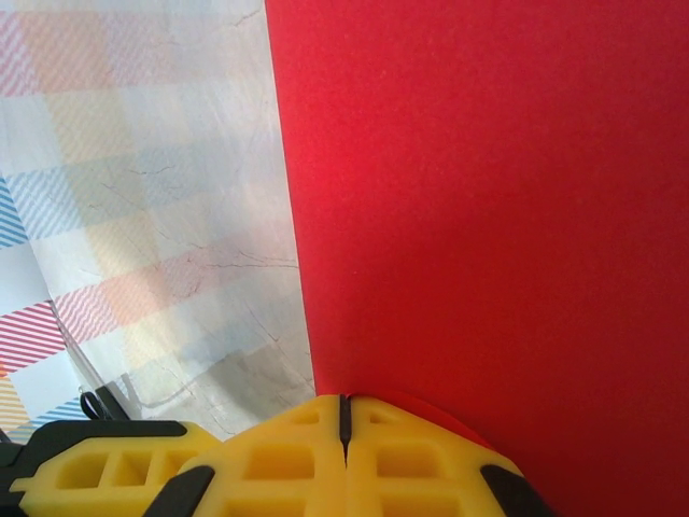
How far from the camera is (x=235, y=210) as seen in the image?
0.113 meters

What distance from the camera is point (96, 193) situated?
20.9cm

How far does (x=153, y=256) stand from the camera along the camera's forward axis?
0.581 feet

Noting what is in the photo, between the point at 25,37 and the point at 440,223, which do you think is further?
the point at 25,37

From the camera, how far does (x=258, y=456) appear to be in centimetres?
6.8

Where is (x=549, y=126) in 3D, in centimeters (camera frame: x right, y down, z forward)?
(2.5, -1.6, 5.0)

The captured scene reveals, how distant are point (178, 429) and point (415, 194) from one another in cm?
10.1

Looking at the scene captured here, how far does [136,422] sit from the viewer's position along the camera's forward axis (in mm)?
124

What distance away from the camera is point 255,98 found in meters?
0.090

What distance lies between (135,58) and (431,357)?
0.120 metres

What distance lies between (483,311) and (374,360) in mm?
30

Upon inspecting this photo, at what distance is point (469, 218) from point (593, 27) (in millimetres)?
26

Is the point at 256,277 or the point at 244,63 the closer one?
the point at 244,63

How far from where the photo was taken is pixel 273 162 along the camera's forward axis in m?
0.093

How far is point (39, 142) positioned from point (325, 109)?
0.891ft

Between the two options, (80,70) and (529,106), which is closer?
(529,106)

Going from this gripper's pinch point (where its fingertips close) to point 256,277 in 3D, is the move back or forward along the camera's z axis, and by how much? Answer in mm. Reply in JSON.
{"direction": "forward", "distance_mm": 24}

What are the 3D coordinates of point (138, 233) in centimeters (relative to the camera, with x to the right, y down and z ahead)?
(-8.6, -1.2, 18.1)

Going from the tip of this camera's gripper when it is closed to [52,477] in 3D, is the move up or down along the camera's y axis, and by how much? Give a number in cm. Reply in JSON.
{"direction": "down", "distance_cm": 1.9}

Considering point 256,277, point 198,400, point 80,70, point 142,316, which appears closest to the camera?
point 256,277

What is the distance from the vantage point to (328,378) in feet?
0.341

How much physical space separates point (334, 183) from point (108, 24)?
0.105 metres

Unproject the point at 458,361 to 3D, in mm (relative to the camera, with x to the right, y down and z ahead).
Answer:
(20, 17, 72)

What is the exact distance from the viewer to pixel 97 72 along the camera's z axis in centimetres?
15.1

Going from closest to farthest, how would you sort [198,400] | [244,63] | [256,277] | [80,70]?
[244,63] < [256,277] < [80,70] < [198,400]

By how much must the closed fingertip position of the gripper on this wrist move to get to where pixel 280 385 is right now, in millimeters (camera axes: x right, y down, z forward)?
(-20, 3, 37)

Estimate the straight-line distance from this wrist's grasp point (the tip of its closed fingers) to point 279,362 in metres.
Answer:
0.038
